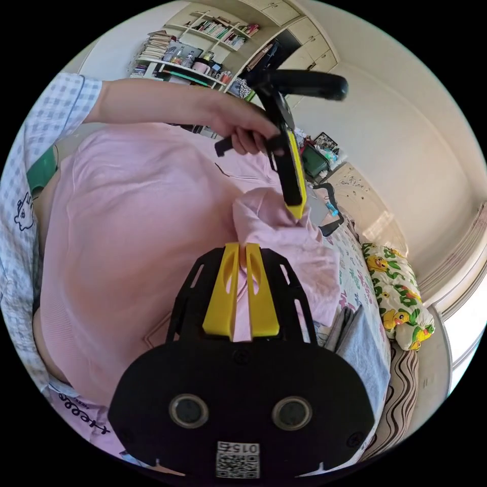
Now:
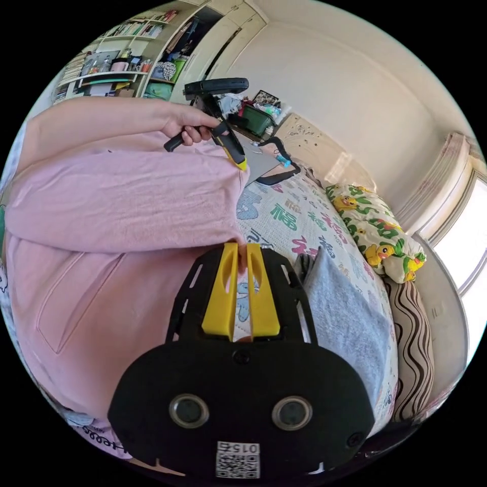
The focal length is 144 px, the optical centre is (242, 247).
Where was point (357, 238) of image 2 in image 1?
[380, 300]
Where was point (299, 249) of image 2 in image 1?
[342, 301]
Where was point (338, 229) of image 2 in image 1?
[367, 288]
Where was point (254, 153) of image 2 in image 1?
[311, 197]
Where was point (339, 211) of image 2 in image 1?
[370, 270]
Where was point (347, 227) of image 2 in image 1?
[374, 288]
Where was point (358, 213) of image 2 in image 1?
[387, 277]
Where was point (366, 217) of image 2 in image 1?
[393, 282]
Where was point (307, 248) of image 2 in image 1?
[346, 302]
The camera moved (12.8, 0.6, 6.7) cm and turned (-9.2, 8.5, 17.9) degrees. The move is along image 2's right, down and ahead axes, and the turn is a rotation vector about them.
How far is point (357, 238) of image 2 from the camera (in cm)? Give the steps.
Match in image 1: (380, 300)
Lens distortion: too large to triangulate
Estimated depth ≈ 75.2 cm
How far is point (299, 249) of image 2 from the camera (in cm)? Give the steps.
Match in image 1: (342, 301)
Lens distortion: too large to triangulate
Estimated depth ≈ 34.6 cm
